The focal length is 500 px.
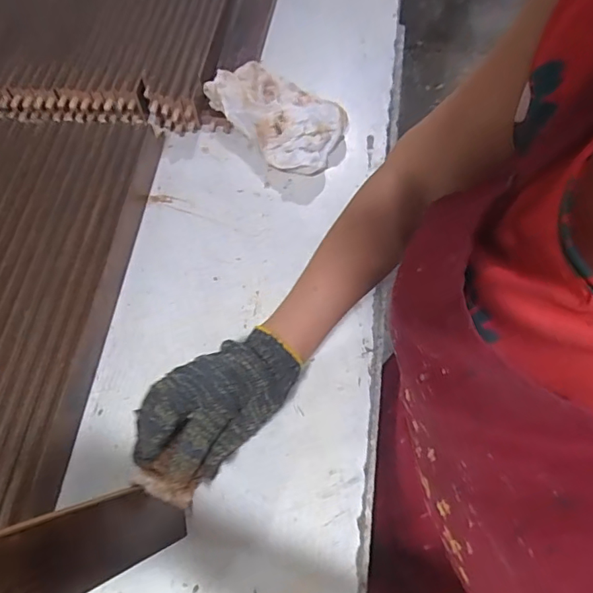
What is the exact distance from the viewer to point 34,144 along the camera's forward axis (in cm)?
58.2

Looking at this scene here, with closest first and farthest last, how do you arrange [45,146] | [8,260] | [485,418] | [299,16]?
[485,418], [8,260], [45,146], [299,16]

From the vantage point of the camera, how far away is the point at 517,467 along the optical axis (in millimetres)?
216

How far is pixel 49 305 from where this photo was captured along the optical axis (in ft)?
1.65

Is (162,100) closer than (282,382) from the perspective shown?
No

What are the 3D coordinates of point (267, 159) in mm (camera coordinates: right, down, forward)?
(-37, -172, 628)

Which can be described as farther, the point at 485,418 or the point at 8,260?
the point at 8,260

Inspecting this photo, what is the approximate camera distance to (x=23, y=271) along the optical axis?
51.7 centimetres

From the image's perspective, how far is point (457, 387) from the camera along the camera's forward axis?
24.0cm

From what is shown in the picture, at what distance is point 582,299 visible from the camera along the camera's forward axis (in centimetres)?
19.7

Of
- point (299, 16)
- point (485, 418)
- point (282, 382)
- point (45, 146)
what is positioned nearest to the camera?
point (485, 418)

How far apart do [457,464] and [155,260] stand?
421 mm

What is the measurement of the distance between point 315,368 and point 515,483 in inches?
12.34

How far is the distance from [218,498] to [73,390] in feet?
0.56

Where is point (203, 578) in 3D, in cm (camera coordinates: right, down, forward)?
(-8.1, 24.6, 43.8)

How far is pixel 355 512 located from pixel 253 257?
0.961 feet

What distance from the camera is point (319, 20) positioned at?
2.551 ft

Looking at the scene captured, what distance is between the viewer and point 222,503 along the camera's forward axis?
463mm

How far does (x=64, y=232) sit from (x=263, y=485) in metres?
0.34

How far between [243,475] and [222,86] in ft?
1.60

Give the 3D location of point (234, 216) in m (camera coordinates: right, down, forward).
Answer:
(-0.076, -0.098, 0.610)

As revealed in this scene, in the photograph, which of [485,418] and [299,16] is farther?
[299,16]

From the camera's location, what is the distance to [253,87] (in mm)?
685
